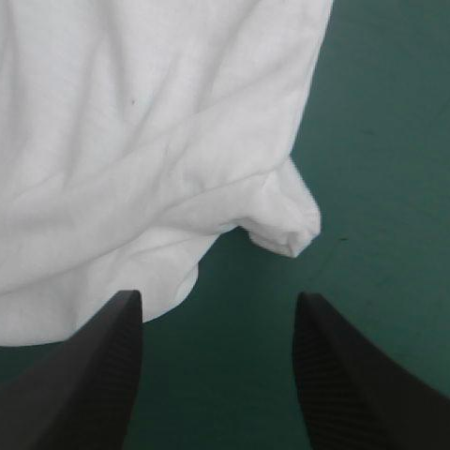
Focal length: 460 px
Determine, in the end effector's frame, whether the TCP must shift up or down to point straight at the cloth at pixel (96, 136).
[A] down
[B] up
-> [B] up
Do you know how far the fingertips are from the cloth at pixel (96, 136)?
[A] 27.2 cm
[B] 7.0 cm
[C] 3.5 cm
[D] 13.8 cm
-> [D] 13.8 cm
